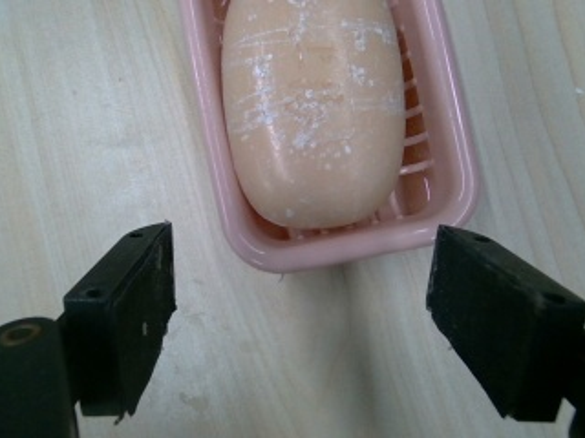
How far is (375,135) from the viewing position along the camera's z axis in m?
0.121

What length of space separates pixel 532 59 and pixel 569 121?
2.8 centimetres

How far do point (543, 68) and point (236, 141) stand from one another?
0.127 metres

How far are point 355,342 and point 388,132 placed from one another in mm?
85

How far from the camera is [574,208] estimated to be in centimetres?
16.1

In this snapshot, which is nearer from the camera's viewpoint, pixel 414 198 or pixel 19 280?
pixel 414 198

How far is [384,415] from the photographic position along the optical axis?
0.524 ft

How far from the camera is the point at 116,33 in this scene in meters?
0.169

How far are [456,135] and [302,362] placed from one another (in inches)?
4.01

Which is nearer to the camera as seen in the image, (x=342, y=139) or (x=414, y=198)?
(x=342, y=139)

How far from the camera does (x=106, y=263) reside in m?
0.074

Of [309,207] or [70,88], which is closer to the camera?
[309,207]

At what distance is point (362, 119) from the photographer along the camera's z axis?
4.74 inches

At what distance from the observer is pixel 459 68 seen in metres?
0.164

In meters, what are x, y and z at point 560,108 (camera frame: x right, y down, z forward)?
(0.104, -0.043, 0.163)

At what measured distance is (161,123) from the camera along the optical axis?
6.55 inches

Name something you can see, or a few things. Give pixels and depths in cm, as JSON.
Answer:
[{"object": "soap", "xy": [315, 101], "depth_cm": 12.0}, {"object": "dish", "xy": [463, 154], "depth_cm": 12.9}]

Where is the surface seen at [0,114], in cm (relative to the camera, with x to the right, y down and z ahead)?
(-13.2, -4.8, 16.9)
